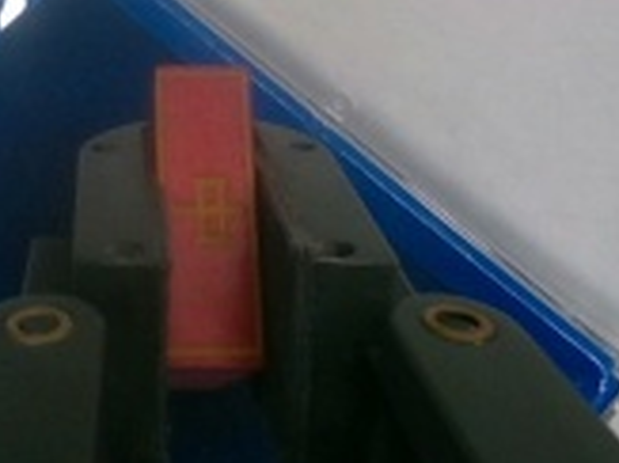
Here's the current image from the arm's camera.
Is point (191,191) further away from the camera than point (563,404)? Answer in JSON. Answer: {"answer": true}
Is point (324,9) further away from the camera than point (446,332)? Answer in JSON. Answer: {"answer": true}
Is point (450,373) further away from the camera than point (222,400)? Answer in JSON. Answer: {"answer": false}
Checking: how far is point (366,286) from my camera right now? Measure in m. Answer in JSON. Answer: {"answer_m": 0.079}
